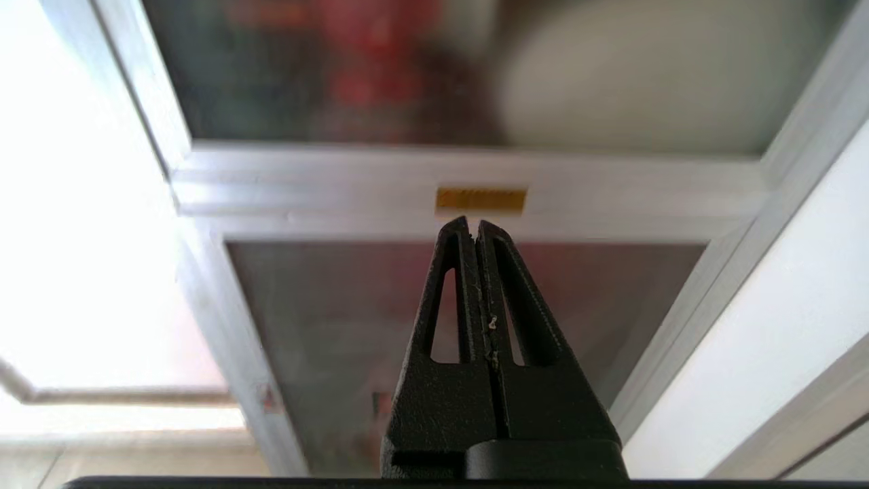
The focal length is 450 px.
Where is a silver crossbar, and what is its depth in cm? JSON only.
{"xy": [339, 184], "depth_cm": 44.6}
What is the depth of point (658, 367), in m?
0.677
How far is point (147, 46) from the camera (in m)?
0.357
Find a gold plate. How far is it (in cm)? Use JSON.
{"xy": [481, 200], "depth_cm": 46.1}
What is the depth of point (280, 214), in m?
0.468
